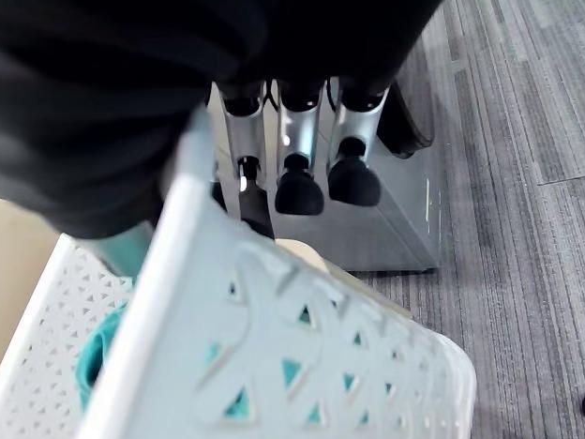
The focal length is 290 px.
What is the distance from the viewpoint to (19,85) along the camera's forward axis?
39mm

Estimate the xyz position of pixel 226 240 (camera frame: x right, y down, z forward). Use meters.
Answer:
(-0.014, 0.004, 0.060)

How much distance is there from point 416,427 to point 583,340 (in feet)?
1.765

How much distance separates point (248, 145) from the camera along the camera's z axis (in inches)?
5.24

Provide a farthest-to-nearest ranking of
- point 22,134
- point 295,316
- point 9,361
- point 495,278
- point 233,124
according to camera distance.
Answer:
point 495,278, point 9,361, point 233,124, point 295,316, point 22,134

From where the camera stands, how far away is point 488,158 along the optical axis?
26.09 inches

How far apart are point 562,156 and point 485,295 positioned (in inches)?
12.50

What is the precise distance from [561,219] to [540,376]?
10.93 inches

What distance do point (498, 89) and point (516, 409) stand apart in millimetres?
688

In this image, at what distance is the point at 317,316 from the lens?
0.078 meters

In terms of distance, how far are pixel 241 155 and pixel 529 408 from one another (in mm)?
599

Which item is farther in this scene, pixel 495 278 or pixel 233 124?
pixel 495 278

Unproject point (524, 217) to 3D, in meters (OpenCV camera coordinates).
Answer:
(0.443, -0.004, 0.571)

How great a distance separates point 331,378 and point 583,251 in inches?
25.42

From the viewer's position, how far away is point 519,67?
73.1cm

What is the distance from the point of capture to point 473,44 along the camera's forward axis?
831 millimetres

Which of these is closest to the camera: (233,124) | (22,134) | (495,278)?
(22,134)

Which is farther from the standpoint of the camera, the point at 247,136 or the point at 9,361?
the point at 9,361

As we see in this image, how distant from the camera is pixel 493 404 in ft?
1.546

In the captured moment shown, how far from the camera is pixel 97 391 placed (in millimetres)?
46

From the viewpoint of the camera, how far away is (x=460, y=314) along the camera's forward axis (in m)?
0.548

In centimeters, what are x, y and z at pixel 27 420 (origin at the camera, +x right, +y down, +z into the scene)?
(-17.5, 13.3, 18.3)

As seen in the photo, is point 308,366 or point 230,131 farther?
point 230,131
